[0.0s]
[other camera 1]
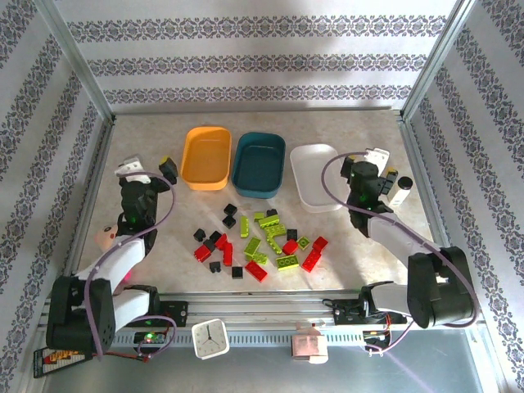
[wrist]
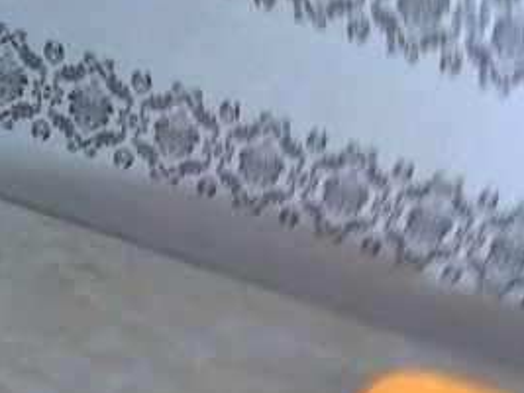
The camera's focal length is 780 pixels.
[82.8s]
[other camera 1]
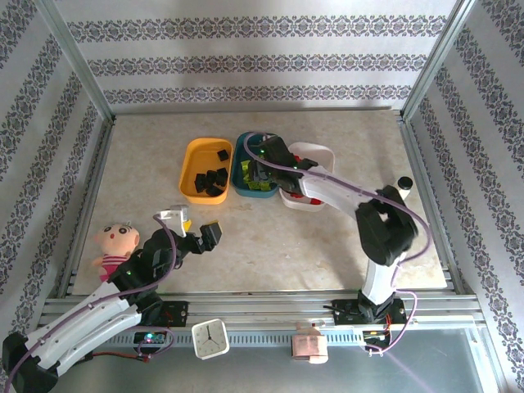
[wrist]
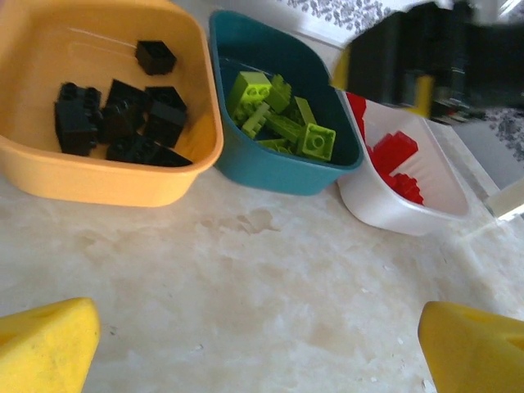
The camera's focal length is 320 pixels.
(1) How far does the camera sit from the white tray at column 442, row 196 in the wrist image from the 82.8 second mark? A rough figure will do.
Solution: The depth is 42 centimeters.
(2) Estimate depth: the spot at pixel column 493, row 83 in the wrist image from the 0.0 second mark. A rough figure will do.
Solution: It's about 48 centimeters away.
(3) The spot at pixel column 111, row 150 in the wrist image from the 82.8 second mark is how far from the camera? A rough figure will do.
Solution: I'd estimate 26 centimeters.
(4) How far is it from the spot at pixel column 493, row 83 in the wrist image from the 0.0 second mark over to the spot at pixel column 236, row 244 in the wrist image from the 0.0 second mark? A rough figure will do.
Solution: Around 20 centimeters.
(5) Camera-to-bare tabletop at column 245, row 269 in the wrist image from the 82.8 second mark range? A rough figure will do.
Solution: Close to 27 centimeters.
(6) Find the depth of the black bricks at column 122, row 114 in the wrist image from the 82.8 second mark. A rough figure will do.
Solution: It's roughly 26 centimeters from the lens.
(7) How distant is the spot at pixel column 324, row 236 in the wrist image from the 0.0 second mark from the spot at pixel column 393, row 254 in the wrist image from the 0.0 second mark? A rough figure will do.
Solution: It comes to 5 centimeters.
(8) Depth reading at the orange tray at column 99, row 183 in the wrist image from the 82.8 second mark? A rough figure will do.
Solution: It's 21 centimeters away.
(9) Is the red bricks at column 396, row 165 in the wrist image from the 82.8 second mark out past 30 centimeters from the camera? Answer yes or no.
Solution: yes
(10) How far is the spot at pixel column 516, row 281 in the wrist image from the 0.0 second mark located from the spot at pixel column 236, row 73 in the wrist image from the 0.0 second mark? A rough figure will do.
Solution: Roughly 24 centimeters in a straight line.
